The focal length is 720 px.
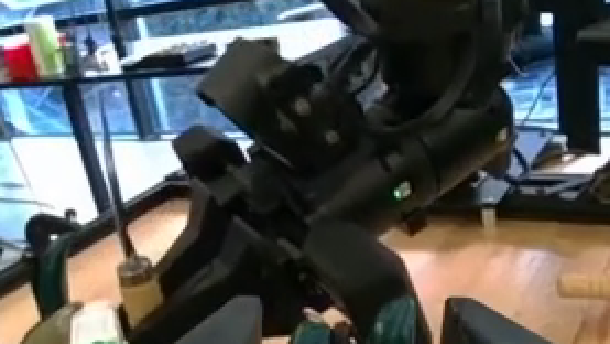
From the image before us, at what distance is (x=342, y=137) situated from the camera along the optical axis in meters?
0.300

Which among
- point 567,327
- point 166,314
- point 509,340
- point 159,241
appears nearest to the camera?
point 509,340

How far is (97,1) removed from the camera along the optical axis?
4.534 metres

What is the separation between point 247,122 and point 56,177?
13.886 ft

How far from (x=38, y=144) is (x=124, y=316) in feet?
16.242

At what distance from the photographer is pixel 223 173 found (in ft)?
1.117

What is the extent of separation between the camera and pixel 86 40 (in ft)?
9.810

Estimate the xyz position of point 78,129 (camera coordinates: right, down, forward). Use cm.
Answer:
(-106.3, -19.8, 331.7)

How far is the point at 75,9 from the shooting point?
4650mm

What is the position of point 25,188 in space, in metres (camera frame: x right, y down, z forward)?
(-1.653, 0.100, 4.155)

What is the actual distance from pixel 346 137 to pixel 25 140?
198.61 inches

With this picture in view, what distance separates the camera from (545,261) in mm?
592

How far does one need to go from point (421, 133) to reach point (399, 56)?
3.5 cm

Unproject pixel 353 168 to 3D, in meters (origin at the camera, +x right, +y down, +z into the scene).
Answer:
(0.020, -0.001, 0.306)

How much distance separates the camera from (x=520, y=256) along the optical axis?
0.608 metres

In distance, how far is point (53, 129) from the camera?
475.3cm

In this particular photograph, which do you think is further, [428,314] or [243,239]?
[428,314]

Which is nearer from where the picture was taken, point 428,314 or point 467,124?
point 467,124

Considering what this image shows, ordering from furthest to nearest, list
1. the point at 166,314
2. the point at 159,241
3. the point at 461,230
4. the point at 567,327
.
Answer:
the point at 159,241
the point at 461,230
the point at 567,327
the point at 166,314

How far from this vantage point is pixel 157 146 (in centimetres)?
449.1

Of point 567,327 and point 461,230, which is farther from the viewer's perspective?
point 461,230

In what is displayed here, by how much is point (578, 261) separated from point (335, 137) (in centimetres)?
36.3

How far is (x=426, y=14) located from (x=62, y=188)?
395.9cm
